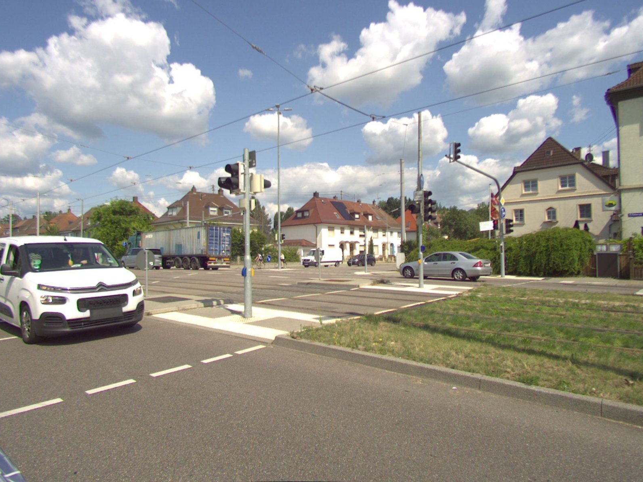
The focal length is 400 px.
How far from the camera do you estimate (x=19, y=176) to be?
64.6ft

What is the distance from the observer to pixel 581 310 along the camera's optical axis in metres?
9.60

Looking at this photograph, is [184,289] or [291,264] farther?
[291,264]

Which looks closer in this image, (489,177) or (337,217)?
(489,177)

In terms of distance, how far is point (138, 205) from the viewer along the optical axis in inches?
2874

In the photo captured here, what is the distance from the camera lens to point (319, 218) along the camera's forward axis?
64099 millimetres

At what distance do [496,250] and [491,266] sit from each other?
6784 millimetres

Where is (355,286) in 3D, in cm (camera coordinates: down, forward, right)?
(163, 1498, 122)

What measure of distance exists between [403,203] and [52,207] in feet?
104

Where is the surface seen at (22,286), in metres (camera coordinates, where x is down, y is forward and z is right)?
(0.75, 6.47, -5.04)

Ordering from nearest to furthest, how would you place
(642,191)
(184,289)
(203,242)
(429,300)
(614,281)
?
1. (429,300)
2. (184,289)
3. (614,281)
4. (642,191)
5. (203,242)

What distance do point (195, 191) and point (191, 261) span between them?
100ft

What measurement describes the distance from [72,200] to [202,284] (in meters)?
17.1

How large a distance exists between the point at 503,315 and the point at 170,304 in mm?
7500

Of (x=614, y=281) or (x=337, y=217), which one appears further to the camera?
(x=337, y=217)

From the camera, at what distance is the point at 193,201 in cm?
6010

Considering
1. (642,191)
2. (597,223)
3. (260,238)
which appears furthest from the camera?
(260,238)

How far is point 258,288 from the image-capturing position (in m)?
15.6

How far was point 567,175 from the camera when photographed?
136 ft

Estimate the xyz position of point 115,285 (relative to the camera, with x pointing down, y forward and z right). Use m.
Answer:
(0.82, 7.39, -3.91)

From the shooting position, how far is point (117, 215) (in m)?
61.2

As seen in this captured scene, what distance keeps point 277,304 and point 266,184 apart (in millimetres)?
3452

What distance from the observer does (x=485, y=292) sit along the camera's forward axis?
42.2ft
